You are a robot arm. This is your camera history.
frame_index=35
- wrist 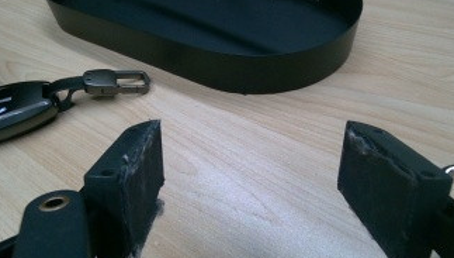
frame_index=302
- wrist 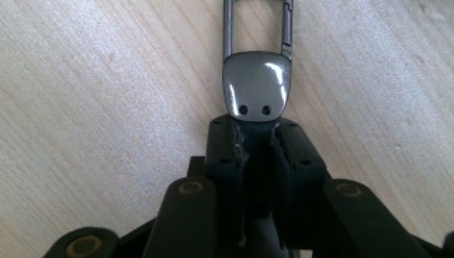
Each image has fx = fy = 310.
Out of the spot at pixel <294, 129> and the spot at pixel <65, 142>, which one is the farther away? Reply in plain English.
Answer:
Comparing the spot at pixel <294, 129> with the spot at pixel <65, 142>, the object at greater depth is the spot at pixel <65, 142>.
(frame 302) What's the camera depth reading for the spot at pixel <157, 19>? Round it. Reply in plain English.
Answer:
The spot at pixel <157, 19> sits 4 inches from the camera.
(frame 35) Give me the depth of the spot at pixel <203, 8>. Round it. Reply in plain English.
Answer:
The depth of the spot at pixel <203, 8> is 11 inches.
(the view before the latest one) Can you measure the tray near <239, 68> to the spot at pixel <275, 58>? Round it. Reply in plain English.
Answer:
The estimated distance from the spot at pixel <275, 58> to the tray near <239, 68> is 1 inch.
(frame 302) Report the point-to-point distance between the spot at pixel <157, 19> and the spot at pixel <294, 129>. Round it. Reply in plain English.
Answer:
distance from the spot at pixel <157, 19> to the spot at pixel <294, 129> is roughly 2 inches
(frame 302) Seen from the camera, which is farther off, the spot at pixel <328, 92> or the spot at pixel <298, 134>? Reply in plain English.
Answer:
Given the spot at pixel <328, 92> and the spot at pixel <298, 134>, the farther one from the lens is the spot at pixel <328, 92>.
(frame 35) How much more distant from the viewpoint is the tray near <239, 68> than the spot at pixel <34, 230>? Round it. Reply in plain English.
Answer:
The distance from the camera to the tray near <239, 68> exceeds that to the spot at pixel <34, 230> by 5 inches.
